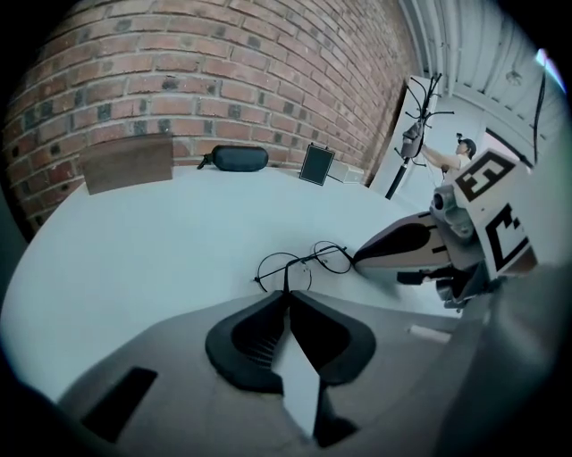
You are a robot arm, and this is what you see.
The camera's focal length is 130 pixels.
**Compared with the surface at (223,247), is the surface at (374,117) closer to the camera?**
no

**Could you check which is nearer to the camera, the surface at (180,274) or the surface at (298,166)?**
surface at (180,274)

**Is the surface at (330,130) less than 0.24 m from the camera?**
no

